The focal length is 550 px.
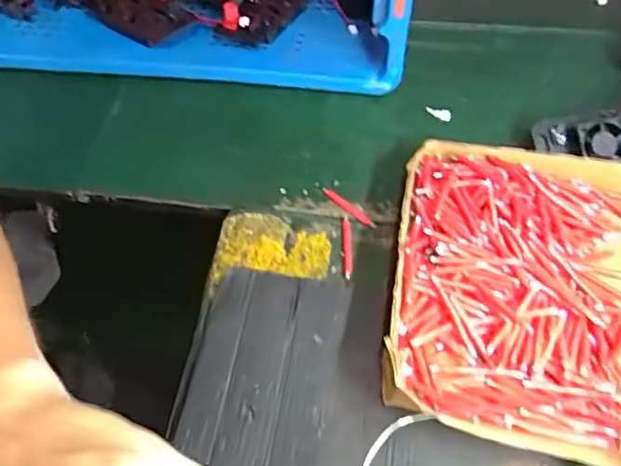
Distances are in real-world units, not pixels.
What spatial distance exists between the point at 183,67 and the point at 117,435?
42.7cm

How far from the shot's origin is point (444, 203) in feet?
1.444

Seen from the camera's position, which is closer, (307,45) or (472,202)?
(472,202)

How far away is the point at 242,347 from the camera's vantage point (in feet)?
1.371

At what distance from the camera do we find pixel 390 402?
375mm

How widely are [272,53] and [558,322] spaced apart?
1.233 ft

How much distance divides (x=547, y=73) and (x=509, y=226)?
0.223m

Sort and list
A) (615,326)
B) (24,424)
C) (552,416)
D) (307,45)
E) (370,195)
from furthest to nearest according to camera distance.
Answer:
(307,45) → (370,195) → (615,326) → (552,416) → (24,424)

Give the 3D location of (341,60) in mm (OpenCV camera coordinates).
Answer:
(31, -174, 559)

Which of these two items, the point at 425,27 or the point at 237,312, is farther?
the point at 425,27

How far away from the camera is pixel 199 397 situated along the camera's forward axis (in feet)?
1.287

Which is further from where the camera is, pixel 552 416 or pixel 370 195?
pixel 370 195

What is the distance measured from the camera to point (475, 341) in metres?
0.387

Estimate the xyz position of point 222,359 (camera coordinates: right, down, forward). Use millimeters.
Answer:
(-66, 94, 411)

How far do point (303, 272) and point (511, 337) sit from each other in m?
0.163

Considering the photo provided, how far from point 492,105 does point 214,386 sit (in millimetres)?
374

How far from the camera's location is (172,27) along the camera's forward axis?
59.2 cm

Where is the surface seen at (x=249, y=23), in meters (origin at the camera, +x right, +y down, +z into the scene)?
(-0.062, -0.211, 0.555)

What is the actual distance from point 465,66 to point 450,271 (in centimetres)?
26.7

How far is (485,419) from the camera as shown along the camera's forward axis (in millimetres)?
356

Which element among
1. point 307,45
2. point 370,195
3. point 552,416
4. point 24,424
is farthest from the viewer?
point 307,45

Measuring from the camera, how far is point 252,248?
1.518 ft

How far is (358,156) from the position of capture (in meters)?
0.522
